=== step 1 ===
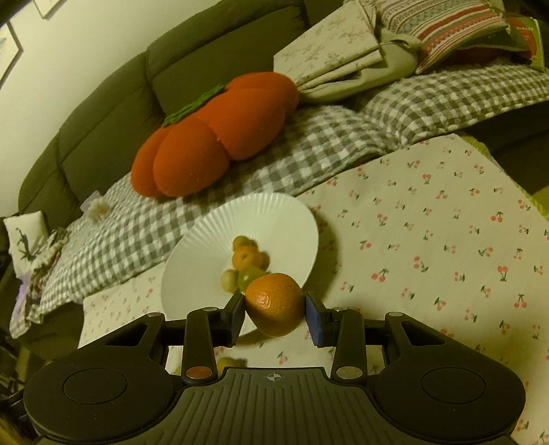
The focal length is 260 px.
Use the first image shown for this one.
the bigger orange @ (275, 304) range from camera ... 13 cm
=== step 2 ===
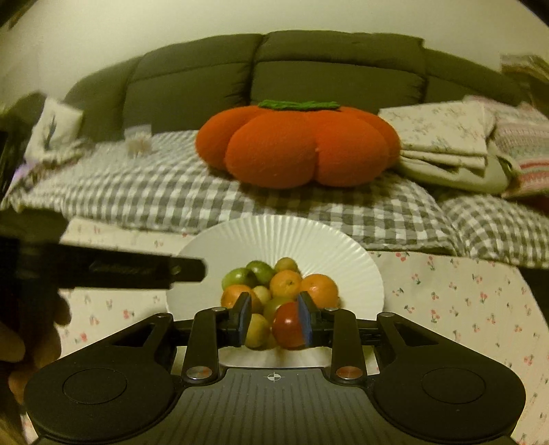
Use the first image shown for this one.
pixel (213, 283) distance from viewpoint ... 33 cm
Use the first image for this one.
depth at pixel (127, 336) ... 7 cm
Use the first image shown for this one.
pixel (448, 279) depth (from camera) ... 20 cm
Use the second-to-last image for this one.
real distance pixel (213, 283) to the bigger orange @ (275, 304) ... 22 cm
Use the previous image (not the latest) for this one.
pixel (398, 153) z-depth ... 32 cm
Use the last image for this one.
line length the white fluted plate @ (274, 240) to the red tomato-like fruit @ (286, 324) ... 14 cm
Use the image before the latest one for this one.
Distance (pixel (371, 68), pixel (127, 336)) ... 54 cm
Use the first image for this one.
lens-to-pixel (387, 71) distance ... 39 cm
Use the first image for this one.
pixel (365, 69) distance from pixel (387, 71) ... 5 cm
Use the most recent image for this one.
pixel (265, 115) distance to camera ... 36 cm
